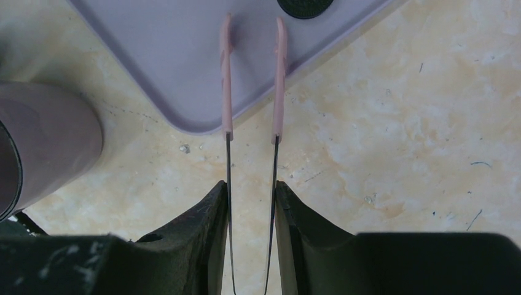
What's the sideways correction so the jaws line up with the lilac tray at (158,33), in cm? Roughly is fine. Return JSON. Use signs: + is left.
Answer:
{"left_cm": 8}
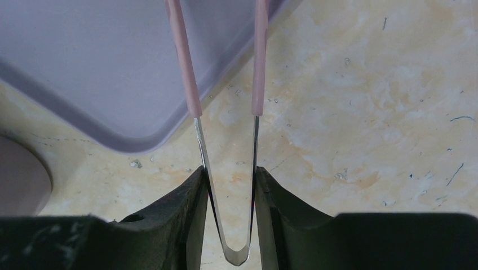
What's the sideways correction so the jaws line up with the lilac tray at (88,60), in cm? Roughly is fine. Return JSON. Positive means left.
Answer:
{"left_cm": 10}
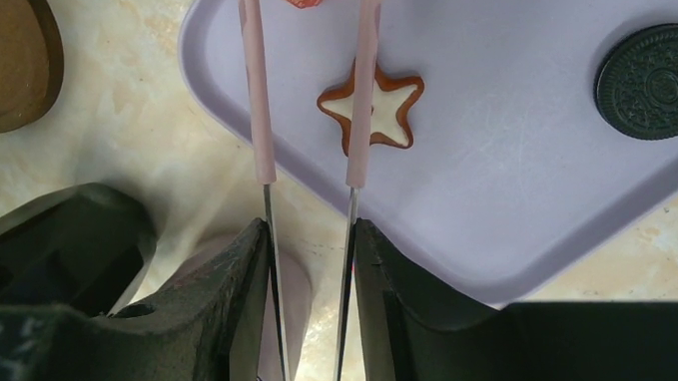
What's the sideways correction so the jaws line up with the black round, in cm? Roughly is fine. Return JSON. Use signs: + is left.
Answer:
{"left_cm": -14}
